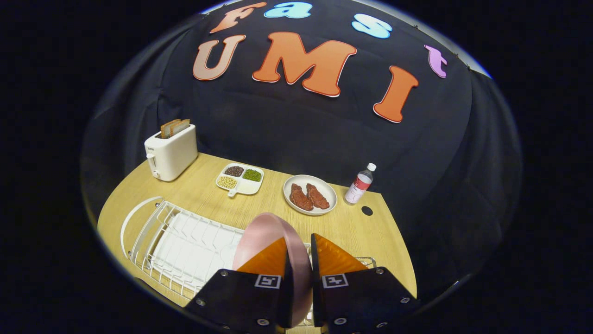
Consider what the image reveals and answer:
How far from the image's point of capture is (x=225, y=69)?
1.437ft

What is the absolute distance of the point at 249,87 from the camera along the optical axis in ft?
1.621

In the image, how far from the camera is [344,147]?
61.1 centimetres

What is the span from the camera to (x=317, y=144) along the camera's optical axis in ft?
2.022

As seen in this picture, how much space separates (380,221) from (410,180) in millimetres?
379

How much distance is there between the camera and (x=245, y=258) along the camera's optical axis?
186 millimetres

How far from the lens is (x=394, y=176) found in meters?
0.665

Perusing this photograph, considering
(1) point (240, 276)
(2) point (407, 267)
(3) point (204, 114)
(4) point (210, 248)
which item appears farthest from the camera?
(3) point (204, 114)

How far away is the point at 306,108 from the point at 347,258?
0.567 m

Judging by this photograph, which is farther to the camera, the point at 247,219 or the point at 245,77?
the point at 245,77

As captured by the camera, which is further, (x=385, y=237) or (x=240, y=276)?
(x=385, y=237)

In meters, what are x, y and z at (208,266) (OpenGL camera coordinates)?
(-0.198, -0.228, -0.215)

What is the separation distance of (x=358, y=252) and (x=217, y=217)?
0.407 metres

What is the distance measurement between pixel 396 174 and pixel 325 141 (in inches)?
16.20

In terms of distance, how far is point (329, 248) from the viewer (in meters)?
0.110

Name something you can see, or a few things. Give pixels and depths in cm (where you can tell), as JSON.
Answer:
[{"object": "toaster", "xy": [171, 151]}, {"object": "bottle", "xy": [360, 184], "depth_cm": 48.2}, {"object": "pink plate", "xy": [268, 232]}, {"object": "white dish rack", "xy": [185, 241], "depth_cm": 24.1}, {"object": "bench", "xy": [231, 204], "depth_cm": 39.8}]

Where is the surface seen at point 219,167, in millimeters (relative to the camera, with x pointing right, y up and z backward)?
(-313, 24, -521)

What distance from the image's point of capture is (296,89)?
19.28 inches
